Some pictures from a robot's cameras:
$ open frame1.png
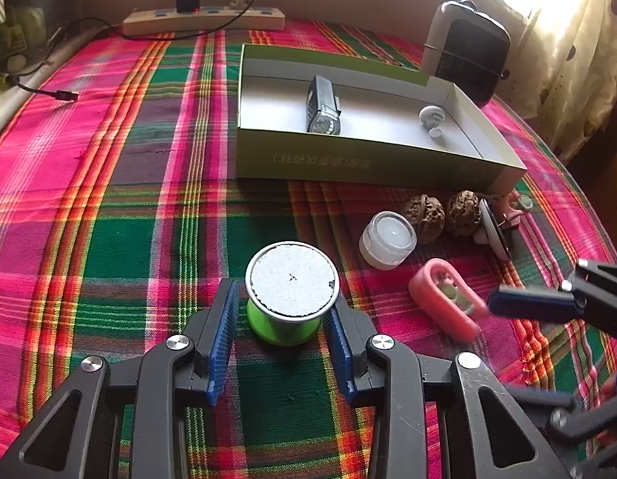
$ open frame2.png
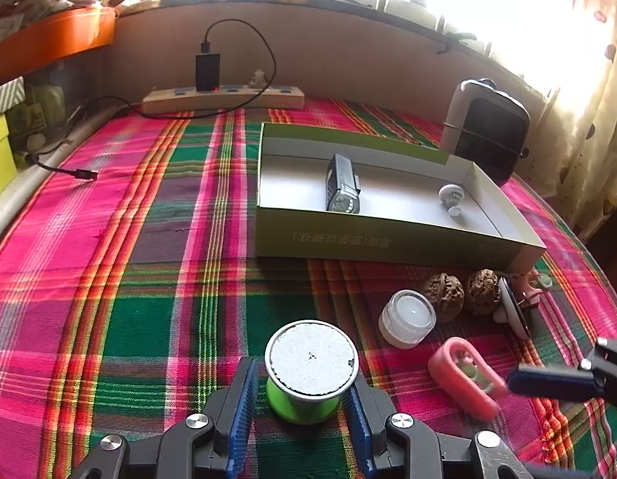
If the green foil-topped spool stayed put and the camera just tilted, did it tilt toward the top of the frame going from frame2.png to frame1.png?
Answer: no
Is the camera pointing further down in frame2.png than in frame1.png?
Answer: no
